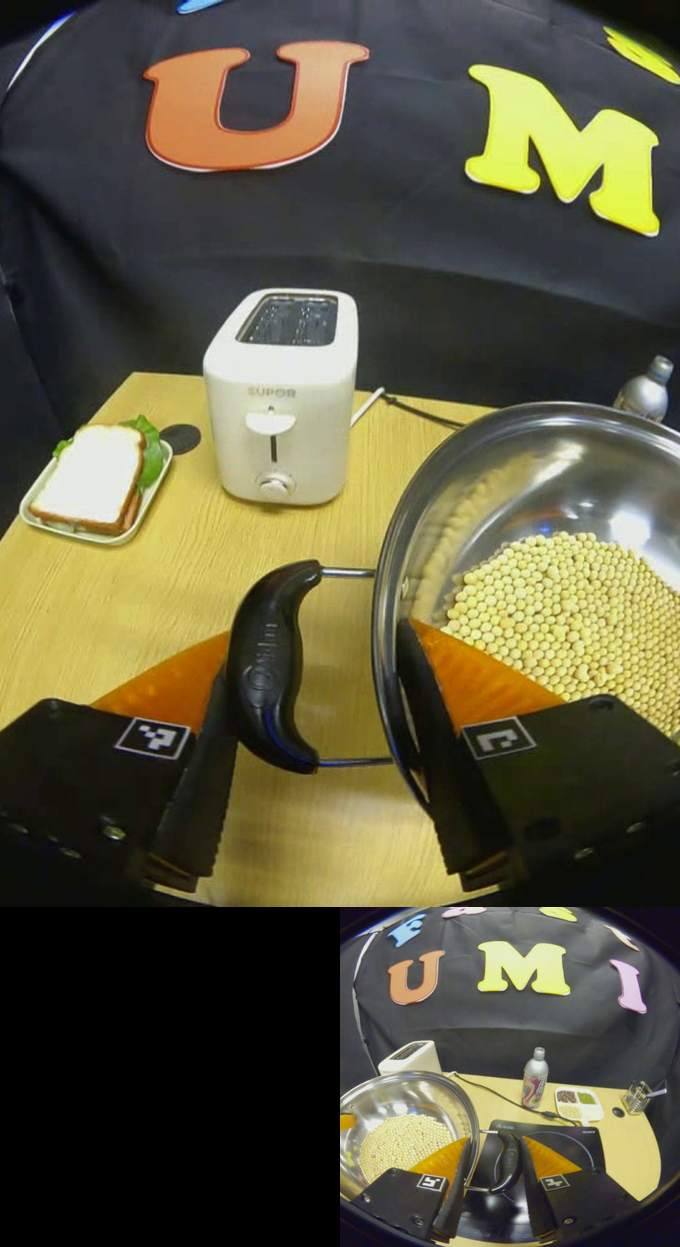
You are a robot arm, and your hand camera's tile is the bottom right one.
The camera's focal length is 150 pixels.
<question>Estimate the real-world distance between the divided dish at pixel (597,1112) and the black induction cooktop at pixel (566,1143). (in cm) Return JSON.</question>
<answer>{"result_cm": 19.9}</answer>
<question>How wide is the bottle at pixel (535,1078) where the fingers would close on it in cm? Return JSON.</question>
<answer>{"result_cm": 6.5}</answer>
